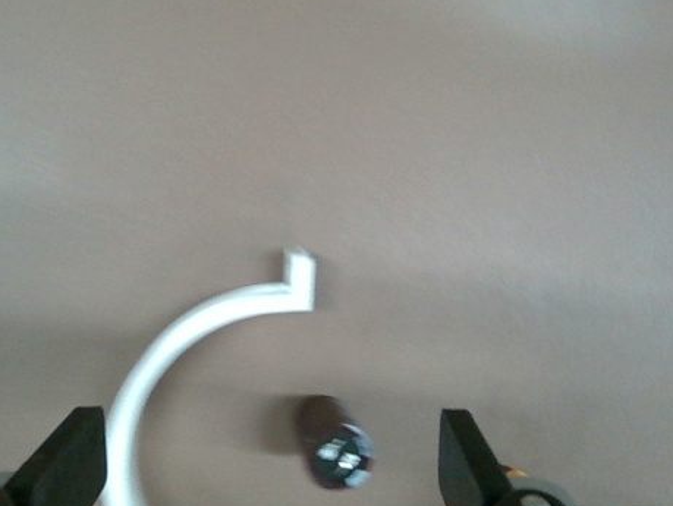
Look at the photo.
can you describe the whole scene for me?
a plain greyish-beige surface fills most of the view, with a white curved piece and a small dark cylinder lying on it. black gripper fingers show at the lower left and lower right, and the picture is a bit blurry.

Depth estimate for the spot at pixel [76, 499], please.
13.3 centimetres.

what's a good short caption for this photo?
robot gripper over a plain surface

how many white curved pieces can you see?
there's one white curved piece.

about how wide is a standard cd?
a standard cd is about 12 centimetres across.

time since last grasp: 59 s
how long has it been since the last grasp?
59 seconds

